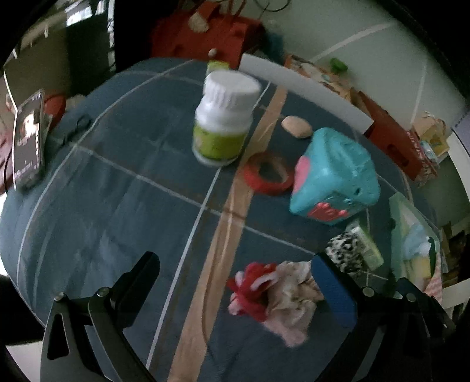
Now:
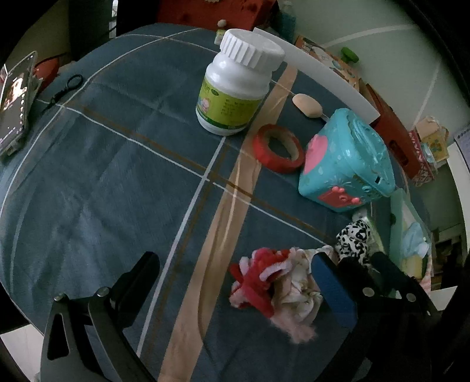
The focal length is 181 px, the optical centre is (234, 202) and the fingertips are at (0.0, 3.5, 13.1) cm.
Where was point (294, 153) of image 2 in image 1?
[283, 175]
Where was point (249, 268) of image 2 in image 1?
[243, 280]
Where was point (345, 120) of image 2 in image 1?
[322, 139]
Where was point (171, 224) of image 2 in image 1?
[177, 247]
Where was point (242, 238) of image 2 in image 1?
[238, 256]
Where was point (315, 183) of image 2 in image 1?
[302, 201]
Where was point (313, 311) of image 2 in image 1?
[305, 316]
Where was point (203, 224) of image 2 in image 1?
[203, 246]
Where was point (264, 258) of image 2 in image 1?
[254, 270]
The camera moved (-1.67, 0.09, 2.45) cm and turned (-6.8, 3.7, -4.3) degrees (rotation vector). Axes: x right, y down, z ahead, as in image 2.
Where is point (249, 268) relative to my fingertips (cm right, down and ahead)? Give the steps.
Match in image 1: (243, 280)
Lens distortion: small
With the camera's turn undone = (243, 280) rotated by (6.8, -3.7, 4.3) degrees = (226, 256)
Parallax in x = 226 - 249 = -23 px
Pixels from centre = 226 - 234 = -8 px
Depth = (focal length * move right - pixels from centre * move ahead) / parallax = (181 * (-1.67) - (-8) * 2.45) / (-23) = (-302.27 - (-19.6)) / (-23) = -282.67 / (-23) = 12.3 cm
Right of the camera ≈ 1.1 cm
Down from the camera ≈ 4.7 cm
From the fingertips = (right, down, depth) - fingertips = (1.1, 4.7, 12.3) - (0.0, 3.5, 13.1) = (1.1, 1.2, -0.8) cm
Between the fingers? maybe
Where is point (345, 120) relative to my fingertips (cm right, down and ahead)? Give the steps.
Match in image 1: (322, 139)
Lens distortion: too large to triangulate
Estimated depth ≈ 12.3 cm
Right of the camera ≈ 9.6 cm
Down from the camera ≈ -7.1 cm
From the fingertips = (right, down, depth) - fingertips = (9.6, -7.1, 12.3) - (0.0, 3.5, 13.1) = (9.6, -10.6, -0.8) cm
Between the fingers? no
